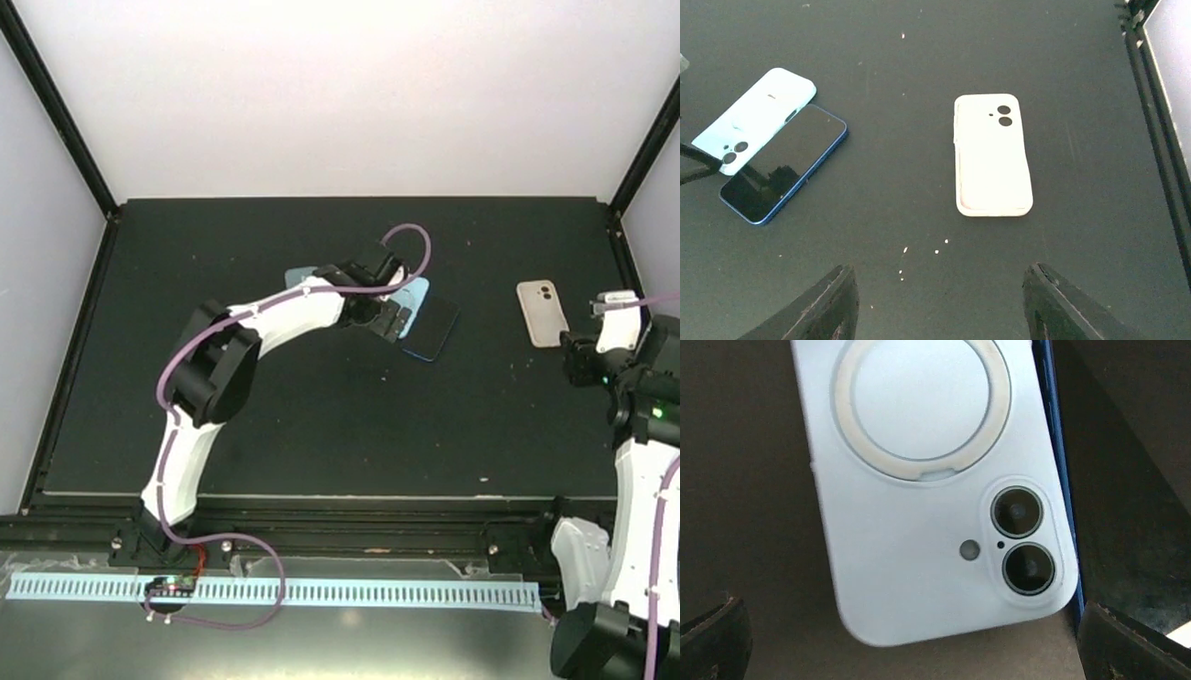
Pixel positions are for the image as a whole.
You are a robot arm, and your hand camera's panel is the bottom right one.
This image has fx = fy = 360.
| forward reach from the fingertips to the pale-blue phone case located at (910, 461) | 3.3cm |
| claw alignment to the pale-blue phone case located at (910, 461) | 0.1cm to the left / 3.4cm up |
